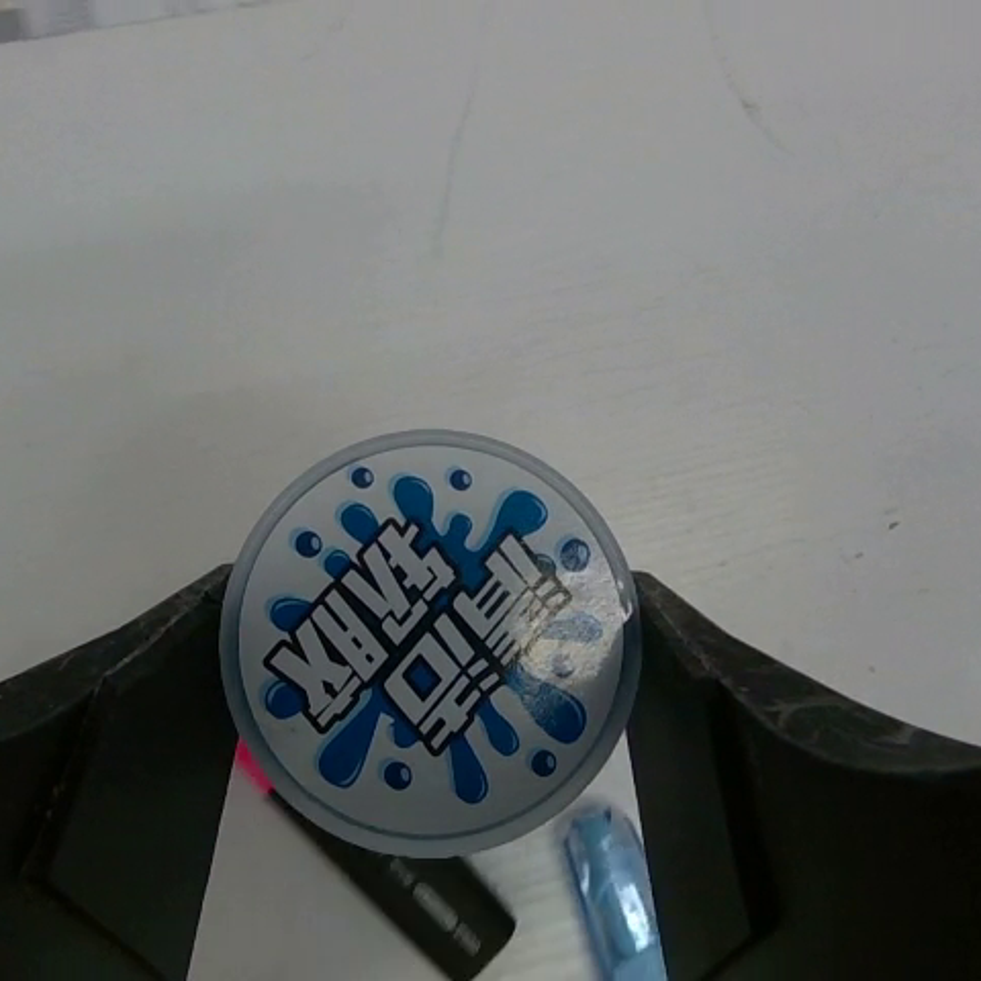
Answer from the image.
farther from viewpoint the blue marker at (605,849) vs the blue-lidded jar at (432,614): blue marker
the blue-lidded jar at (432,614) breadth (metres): 0.06
